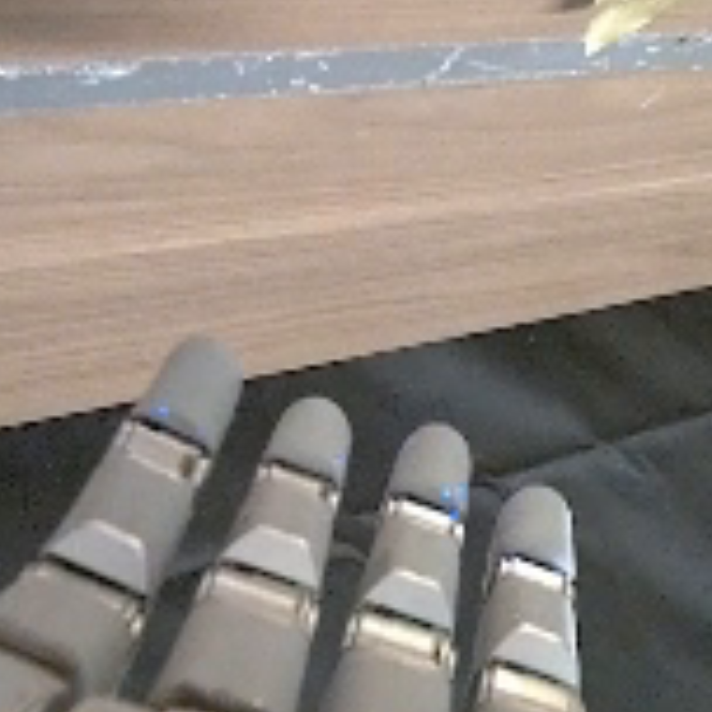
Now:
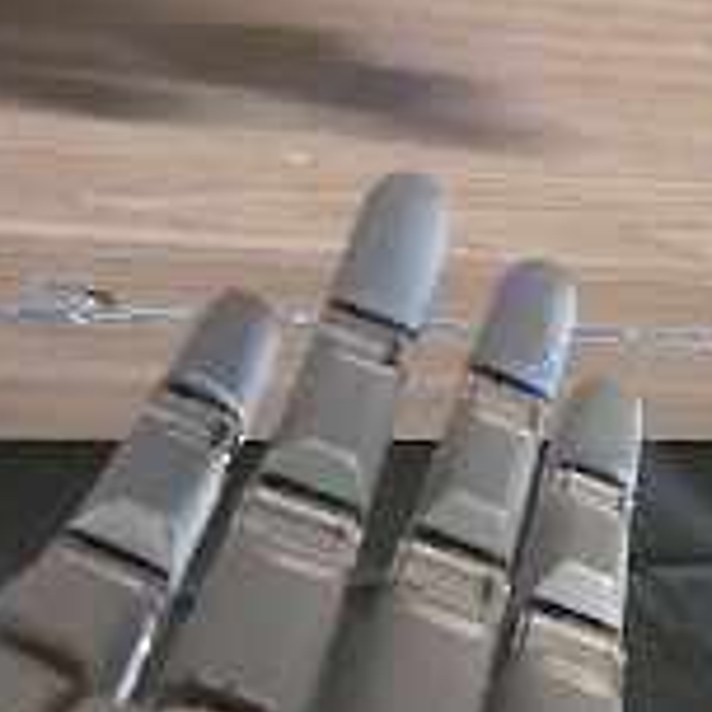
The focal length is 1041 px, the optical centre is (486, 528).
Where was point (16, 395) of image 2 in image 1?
out of view
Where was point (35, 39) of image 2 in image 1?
out of view
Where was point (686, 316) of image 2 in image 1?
out of view
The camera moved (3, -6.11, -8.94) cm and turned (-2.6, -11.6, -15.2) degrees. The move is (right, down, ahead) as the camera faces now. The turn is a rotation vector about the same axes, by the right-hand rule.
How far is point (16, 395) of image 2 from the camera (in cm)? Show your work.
Same point in image 1: out of view, so can't triangulate
Estimated depth ≈ 44.2 cm
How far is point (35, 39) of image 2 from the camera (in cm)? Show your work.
Same point in image 1: out of view, so can't triangulate
Estimated depth ≈ 16.0 cm
